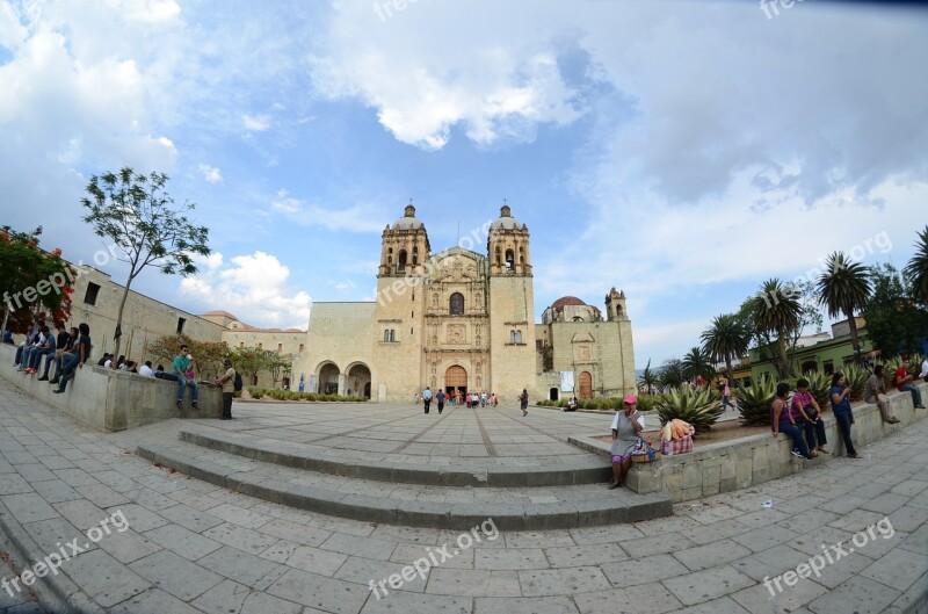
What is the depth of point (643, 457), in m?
4.285
